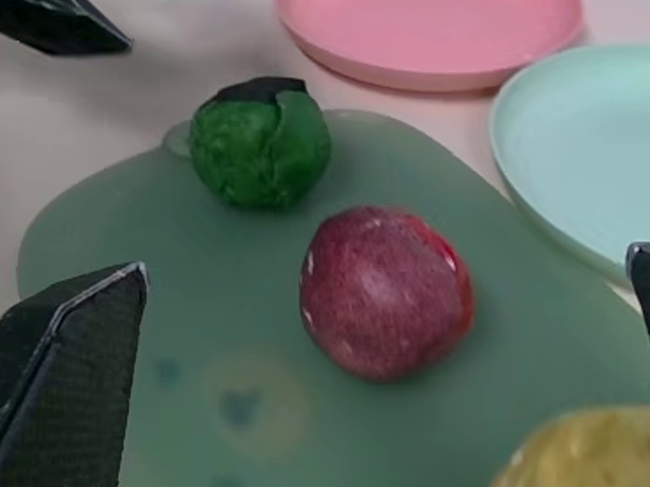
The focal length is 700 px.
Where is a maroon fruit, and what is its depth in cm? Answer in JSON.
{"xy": [387, 300], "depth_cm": 22.1}
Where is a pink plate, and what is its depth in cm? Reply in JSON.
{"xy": [414, 13], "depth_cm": 45.9}
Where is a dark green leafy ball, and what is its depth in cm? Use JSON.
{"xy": [256, 136], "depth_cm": 28.2}
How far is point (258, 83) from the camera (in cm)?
29.6
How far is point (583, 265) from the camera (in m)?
0.295
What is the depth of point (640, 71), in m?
0.393
